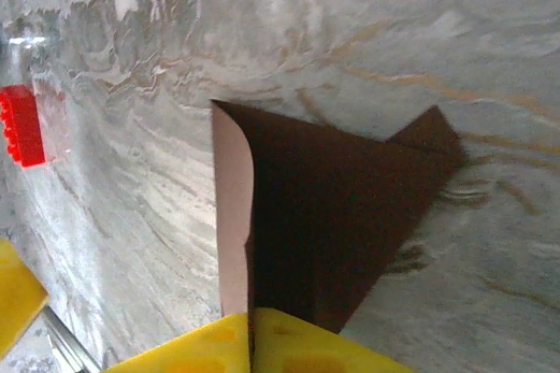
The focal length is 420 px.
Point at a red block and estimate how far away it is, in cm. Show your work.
Pixel: (18, 116)
Edge pixels: (13, 85), (26, 166)
Apparent size = sqrt((26 - 13)**2 + (166 - 85)**2) = 82 px
True size ~ 6.9 cm
Distance from the camera = focal length * true size / apparent size = 420 * 6.9 / 82 = 35.3 cm
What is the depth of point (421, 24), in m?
0.08
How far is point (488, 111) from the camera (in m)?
0.08
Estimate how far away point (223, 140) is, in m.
0.14
